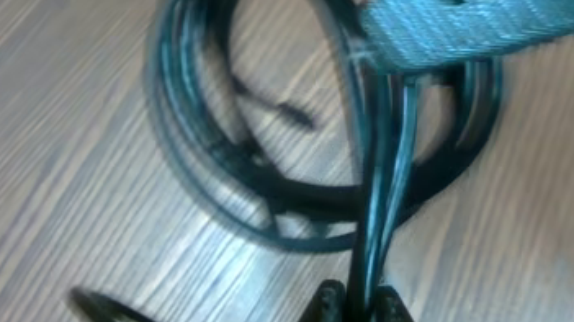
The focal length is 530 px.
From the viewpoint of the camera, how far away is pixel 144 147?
433 mm

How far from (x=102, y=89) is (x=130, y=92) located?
22 millimetres

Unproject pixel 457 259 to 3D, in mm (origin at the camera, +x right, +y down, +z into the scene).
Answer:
(129, 75, 396)

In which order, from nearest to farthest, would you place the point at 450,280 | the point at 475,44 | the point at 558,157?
the point at 475,44 → the point at 450,280 → the point at 558,157

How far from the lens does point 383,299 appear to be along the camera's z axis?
0.09 meters

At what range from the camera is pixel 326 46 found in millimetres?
457

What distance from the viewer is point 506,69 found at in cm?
44.4

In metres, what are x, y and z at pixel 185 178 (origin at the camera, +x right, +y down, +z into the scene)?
(-0.075, 0.013, 0.423)

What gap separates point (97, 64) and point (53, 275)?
16.7 centimetres

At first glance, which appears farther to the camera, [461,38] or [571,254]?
[571,254]

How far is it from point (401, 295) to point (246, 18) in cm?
26.4

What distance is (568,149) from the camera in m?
0.42

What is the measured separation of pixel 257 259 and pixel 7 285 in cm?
17.1

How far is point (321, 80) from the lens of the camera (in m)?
0.45

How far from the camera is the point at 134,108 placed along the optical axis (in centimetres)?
44.3

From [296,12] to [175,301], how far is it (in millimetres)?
255

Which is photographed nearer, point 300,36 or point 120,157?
point 120,157

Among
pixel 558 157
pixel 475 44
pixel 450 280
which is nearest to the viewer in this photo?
pixel 475 44

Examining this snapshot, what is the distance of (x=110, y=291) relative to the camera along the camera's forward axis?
1.311ft

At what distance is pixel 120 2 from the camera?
0.47 meters

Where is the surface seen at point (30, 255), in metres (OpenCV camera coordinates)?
(-0.178, 0.066, 0.410)

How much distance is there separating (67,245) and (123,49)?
16.2 cm
